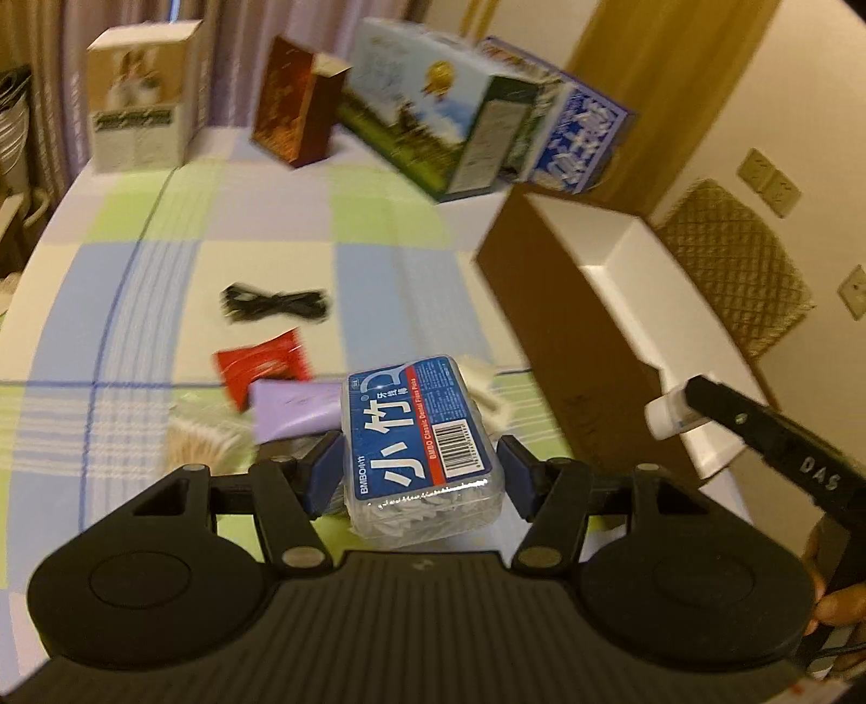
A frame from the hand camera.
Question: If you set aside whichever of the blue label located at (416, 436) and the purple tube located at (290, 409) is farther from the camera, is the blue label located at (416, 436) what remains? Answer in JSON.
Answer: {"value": "yes"}

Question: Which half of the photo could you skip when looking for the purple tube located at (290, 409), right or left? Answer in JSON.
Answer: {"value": "right"}

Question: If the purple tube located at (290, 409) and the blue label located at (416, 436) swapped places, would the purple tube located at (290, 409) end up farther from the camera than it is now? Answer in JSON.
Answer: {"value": "no"}

